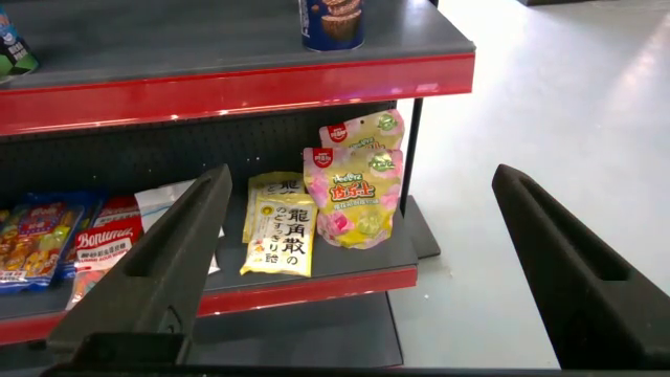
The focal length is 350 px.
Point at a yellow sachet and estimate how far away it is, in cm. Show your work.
Pixel: (280, 226)
Edges: (255, 231), (313, 238)
Size in pixels = √((313 − 255)² + (238 − 231)²) = 58 px
True size ≈ 11.7 cm
Distance = focal length × true size / size in pixels = 350 × 11.7 / 58 = 70.6 cm
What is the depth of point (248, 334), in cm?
99.0
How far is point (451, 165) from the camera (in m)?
1.588
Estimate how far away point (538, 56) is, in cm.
221.1
